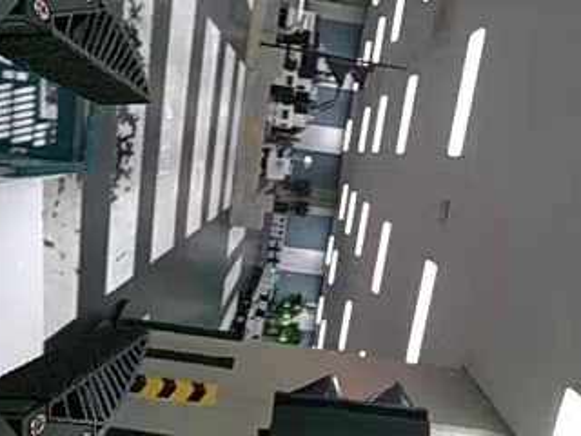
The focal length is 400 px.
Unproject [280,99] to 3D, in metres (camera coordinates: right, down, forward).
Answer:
(-0.223, -2.716, 8.969)

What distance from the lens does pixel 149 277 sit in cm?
330.0

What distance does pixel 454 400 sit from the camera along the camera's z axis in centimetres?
271.1

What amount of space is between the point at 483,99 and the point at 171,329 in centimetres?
333.3

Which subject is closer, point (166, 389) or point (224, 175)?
point (166, 389)

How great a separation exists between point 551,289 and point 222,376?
214.4 cm

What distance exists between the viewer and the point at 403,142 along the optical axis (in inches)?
245.69

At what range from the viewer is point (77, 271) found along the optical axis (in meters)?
2.181

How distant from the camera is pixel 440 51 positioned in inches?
200.25

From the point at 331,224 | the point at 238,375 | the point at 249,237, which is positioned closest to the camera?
the point at 238,375

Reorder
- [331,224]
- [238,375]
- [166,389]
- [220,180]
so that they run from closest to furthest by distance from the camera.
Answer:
[166,389] → [238,375] → [220,180] → [331,224]

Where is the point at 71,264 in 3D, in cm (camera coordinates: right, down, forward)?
(-116.8, 24.8, 211.7)

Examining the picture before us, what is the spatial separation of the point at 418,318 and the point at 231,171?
357.2 cm

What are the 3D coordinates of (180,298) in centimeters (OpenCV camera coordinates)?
(-120.2, 88.7, 434.1)

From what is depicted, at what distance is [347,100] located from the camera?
13.005 m

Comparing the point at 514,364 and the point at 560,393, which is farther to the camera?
the point at 514,364

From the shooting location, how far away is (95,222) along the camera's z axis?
2.293 metres

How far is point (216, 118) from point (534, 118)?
11.085 ft

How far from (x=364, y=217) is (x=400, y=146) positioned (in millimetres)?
2659

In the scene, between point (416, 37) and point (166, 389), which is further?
point (416, 37)

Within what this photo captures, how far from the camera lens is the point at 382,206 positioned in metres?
7.237

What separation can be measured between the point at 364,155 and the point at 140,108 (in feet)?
25.808

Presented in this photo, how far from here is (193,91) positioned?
3739mm
